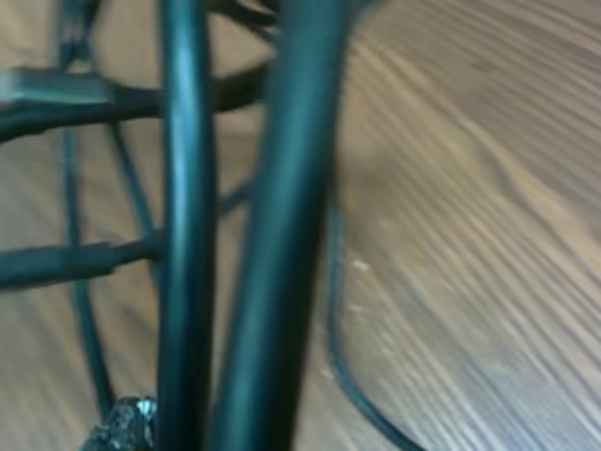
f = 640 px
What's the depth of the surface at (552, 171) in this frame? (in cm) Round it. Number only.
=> 29
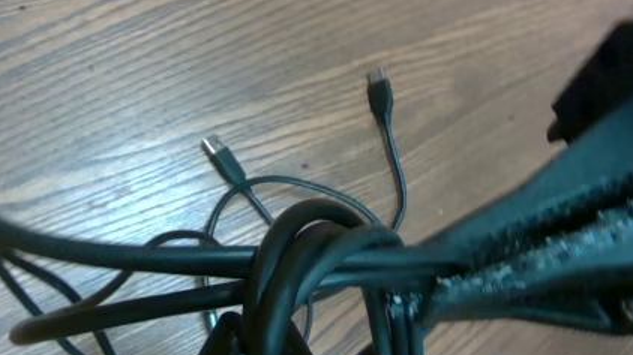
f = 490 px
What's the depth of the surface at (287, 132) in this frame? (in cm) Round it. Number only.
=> 37
